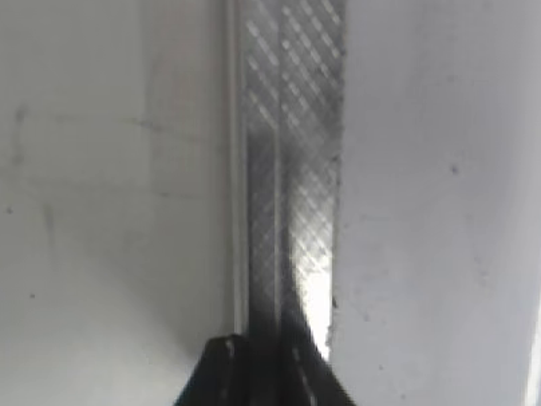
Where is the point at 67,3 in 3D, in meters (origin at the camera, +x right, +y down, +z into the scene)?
(-0.032, -0.031, 0.103)

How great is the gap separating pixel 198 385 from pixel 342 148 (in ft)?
0.159

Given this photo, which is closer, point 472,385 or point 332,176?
point 332,176

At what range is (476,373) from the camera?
140mm

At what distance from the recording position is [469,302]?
0.133 meters

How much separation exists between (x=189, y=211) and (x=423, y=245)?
45 millimetres

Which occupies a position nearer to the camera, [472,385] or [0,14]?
[0,14]

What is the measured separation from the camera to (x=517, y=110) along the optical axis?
12.1 centimetres

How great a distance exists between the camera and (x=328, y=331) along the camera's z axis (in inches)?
5.13

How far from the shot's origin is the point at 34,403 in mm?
126

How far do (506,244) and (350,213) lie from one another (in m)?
0.032

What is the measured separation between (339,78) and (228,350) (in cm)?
5.0

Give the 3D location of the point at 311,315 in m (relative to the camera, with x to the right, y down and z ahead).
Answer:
(0.008, 0.022, 0.128)

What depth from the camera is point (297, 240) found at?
0.401ft

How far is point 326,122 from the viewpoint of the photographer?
0.116 meters

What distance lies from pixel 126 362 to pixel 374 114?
6.6 centimetres

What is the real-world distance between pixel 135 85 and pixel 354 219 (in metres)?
0.046

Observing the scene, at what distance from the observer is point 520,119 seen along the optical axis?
122 millimetres

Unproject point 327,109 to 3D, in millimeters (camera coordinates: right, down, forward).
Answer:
(10, -16, 116)

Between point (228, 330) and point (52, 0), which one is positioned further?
point (228, 330)

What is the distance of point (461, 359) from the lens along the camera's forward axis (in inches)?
5.42
